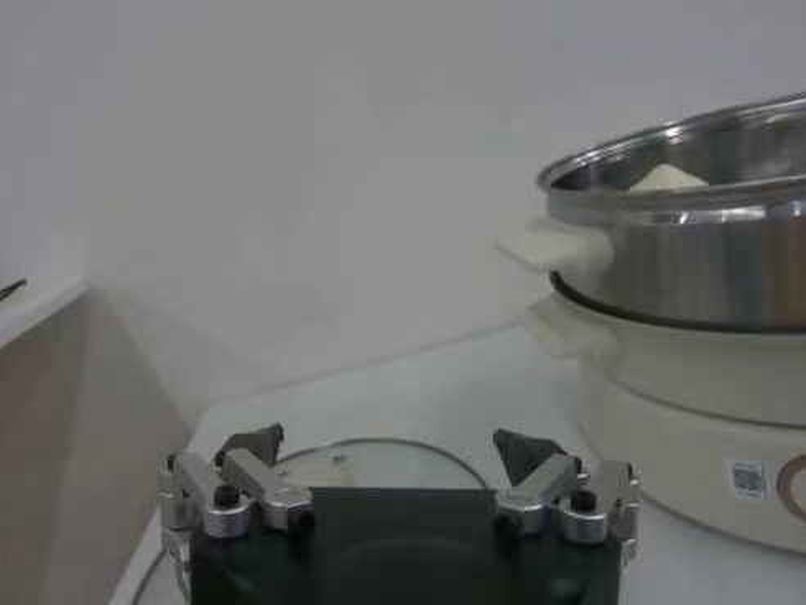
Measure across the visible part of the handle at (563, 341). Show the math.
Actual span ≈ 3.0 cm
Edge pixels: (555, 355), (579, 317)
Span in the image = √((579 − 555)² + (355 − 317)²) = 45 px
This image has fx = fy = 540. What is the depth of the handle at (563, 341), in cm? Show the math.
Depth = focal length × actual span ÷ span in the image = 540 × 3.0 ÷ 45 = 36.0 cm
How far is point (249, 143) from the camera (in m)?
0.61
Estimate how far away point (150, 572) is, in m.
0.45
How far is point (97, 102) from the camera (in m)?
0.59
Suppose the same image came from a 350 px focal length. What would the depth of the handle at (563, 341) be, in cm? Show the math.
Depth = focal length × actual span ÷ span in the image = 350 × 3.0 ÷ 45 = 23.3 cm
